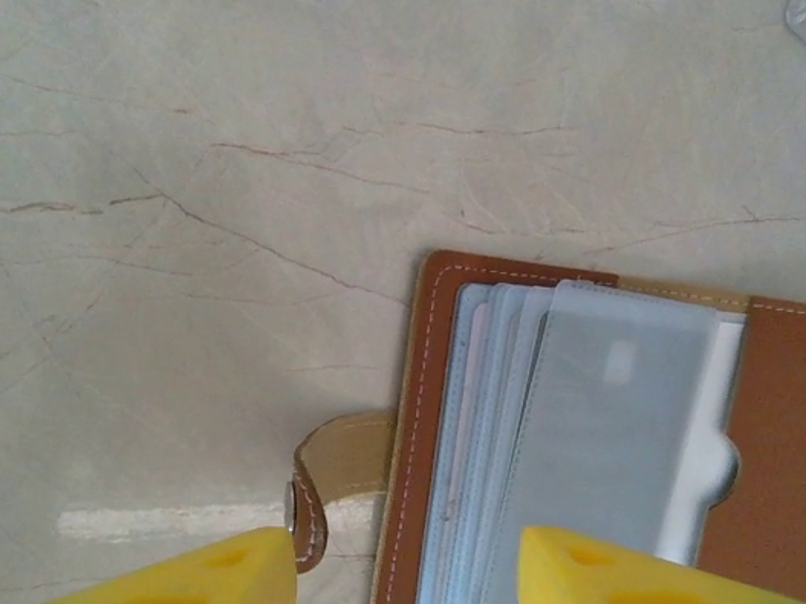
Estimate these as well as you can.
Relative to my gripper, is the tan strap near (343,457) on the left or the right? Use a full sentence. Aligning the TCP with the tan strap near (343,457) requires a shift to the left.
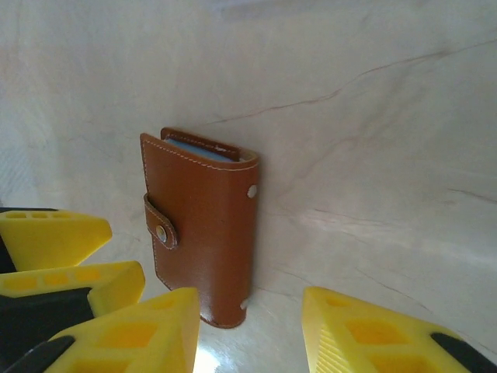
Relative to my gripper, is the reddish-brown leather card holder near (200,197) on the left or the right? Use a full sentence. Aligning the TCP with the reddish-brown leather card holder near (200,197) requires a shift to the left.
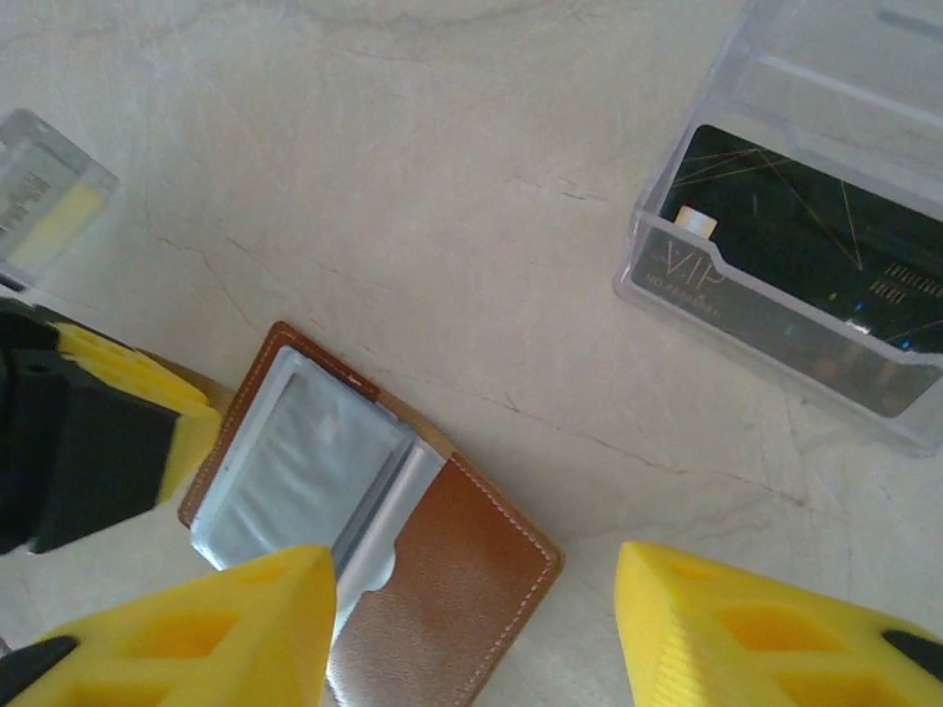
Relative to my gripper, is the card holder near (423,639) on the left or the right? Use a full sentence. Aligning the TCP with the card holder near (423,639) requires a shift to the left.
